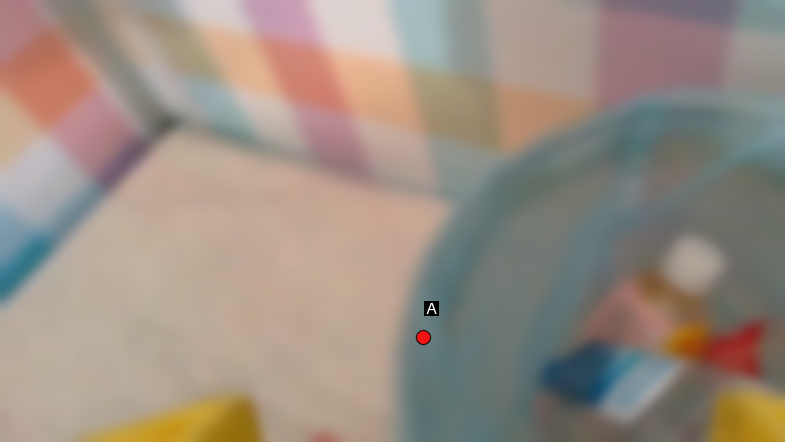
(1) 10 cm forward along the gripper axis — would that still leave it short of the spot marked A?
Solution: Yes
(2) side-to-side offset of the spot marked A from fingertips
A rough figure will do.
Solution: Left 2 cm
